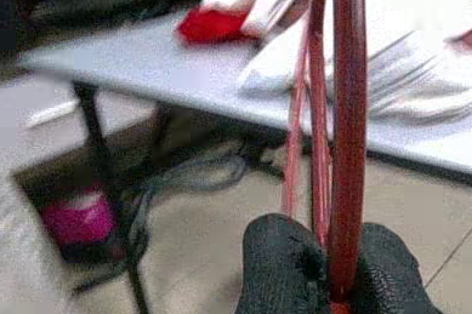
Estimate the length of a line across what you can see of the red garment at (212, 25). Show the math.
Real size ≈ 4.3 cm
Endpoints: (212, 10), (212, 43)
Apparent size = 43 - 10 = 33 px
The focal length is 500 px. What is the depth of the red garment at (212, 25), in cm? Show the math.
Distance from the camera = focal length · real size / apparent size = 500 · 4.3 / 33 = 65.2 cm
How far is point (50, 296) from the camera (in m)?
0.645
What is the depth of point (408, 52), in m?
0.411
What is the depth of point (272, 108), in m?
0.484
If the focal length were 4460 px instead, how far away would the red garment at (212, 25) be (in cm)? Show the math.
Distance from the camera = focal length · real size / apparent size = 4460 · 4.3 / 33 = 581.2 cm
